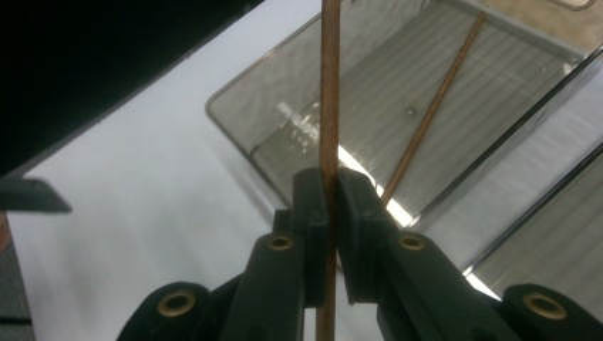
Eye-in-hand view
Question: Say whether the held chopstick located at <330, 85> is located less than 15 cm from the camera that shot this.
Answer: Yes.

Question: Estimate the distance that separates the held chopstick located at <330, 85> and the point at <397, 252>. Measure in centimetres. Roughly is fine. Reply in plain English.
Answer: They're about 5 cm apart.

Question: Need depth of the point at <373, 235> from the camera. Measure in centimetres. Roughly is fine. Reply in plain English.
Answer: I'd estimate 7 cm.

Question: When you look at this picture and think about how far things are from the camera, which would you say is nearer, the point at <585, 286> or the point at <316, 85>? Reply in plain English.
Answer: It looks like the point at <585, 286> is nearer.

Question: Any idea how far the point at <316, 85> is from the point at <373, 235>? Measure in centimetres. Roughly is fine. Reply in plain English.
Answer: roughly 23 cm

